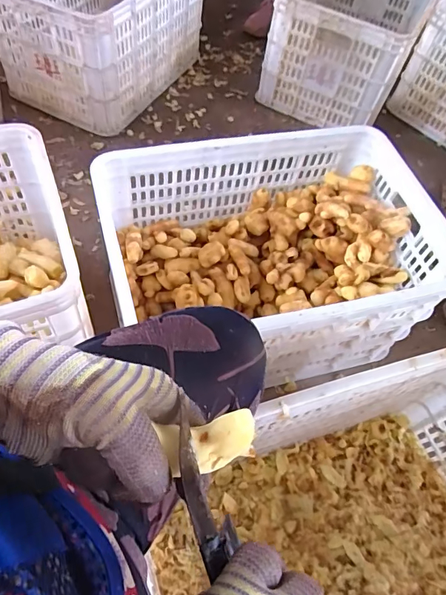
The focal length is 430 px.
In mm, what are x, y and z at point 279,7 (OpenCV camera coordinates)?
(136, -702, 1077)

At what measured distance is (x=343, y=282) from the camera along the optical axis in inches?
30.10

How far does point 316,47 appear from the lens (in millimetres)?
1127

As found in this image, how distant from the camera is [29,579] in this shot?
210 millimetres

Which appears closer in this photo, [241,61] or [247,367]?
[247,367]

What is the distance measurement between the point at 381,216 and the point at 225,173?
0.288 m

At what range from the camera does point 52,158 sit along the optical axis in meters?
1.059

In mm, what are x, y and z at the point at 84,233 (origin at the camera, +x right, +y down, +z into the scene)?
(-307, -140, 947)

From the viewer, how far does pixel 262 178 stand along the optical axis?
0.829m

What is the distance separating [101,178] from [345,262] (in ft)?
1.481

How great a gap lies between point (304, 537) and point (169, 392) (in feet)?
1.673

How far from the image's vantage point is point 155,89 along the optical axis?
3.973ft

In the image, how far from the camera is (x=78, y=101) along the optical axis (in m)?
1.064

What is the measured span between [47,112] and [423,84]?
102.6cm

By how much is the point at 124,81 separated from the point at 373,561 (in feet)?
3.625

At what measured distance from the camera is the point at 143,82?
114.7 centimetres

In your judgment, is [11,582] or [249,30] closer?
[11,582]

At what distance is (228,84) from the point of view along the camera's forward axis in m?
1.324

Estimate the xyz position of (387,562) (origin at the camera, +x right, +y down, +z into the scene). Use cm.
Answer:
(22.5, 36.3, 58.9)

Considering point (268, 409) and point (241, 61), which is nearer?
point (268, 409)

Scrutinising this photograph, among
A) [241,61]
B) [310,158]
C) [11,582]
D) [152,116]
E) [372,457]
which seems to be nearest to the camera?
[11,582]

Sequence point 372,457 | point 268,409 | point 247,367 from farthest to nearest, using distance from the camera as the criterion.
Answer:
point 372,457, point 268,409, point 247,367

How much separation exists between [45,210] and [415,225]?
0.690 metres
